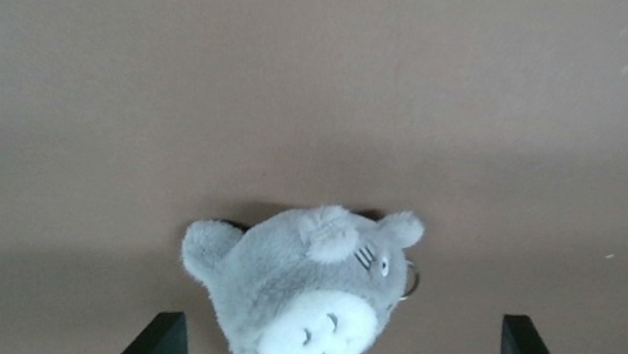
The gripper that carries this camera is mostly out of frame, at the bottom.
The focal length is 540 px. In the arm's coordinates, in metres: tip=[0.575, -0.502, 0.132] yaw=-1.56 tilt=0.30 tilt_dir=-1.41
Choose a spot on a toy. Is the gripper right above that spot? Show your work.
Toy: at (298, 289)
Going straight down, the gripper lands at: (311, 289)
Gap right in the image ≈ -0.006 m
Gap up in the image ≈ 0.000 m
Image right, in the arm's axes = (cos(yaw), sin(yaw)) = (cos(-1.56), sin(-1.56)) = (0.011, -1.000)
Image up, in the arm's axes = (-sin(yaw), cos(yaw)) = (1.000, 0.011)
Move = gap right · image right + gap up · image up = -0.006 · (0.011, -1.000) + 0.000 · (1.000, 0.011) = (0.000, 0.006) m
Target = tip + move = (0.575, -0.502) + (0.000, 0.006) = (0.575, -0.496) m
Length of the move = √(0.000² + 0.006²) = 0.006 m
Lined up (within 0.02 m)? 0.006 < 0.02, so yes
